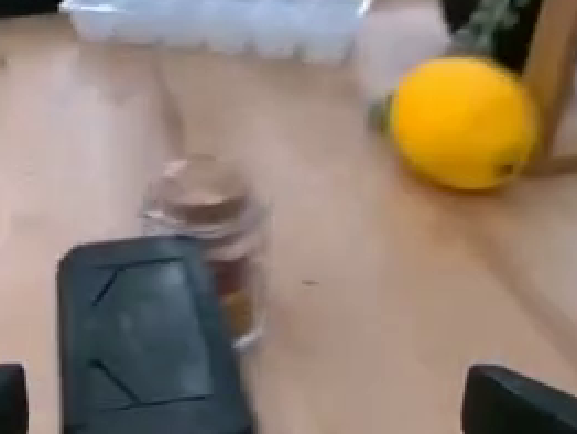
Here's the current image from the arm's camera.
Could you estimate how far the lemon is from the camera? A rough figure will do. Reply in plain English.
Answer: Somewhere near 28 centimetres.
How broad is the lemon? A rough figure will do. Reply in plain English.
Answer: Approximately 6 centimetres.
